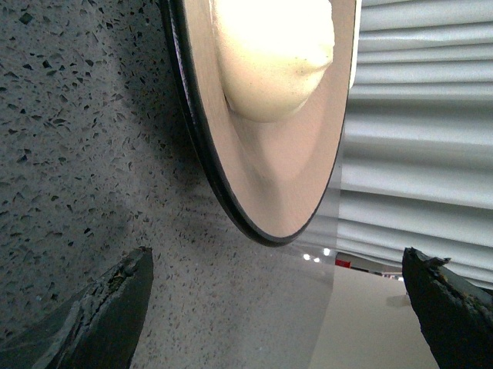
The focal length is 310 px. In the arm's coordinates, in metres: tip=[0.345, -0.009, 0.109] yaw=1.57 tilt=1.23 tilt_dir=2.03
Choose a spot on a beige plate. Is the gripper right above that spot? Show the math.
Beige plate: at (267, 171)
Where the gripper would land: (129, 237)
Error right in the picture ≈ 0.060 m
Error up in the picture ≈ 0.025 m
Picture right, in the arm's axes = (cos(yaw), sin(yaw)) = (cos(1.57), sin(1.57)) = (0.001, 1.000)
Picture up, in the arm's axes = (-sin(yaw), cos(yaw)) = (-1.000, 0.001)
Move = error right · picture right + error up · picture up = 0.060 · (0.001, 1.000) + 0.025 · (-1.000, 0.001) = (-0.025, 0.060) m
Target = tip + move = (0.345, -0.009) + (-0.025, 0.060) = (0.320, 0.051) m
Distance to move = √((-0.025)² + 0.060²) = 0.065 m
Lined up (within 0.02 m)? 0.065 ≥ 0.02, so no
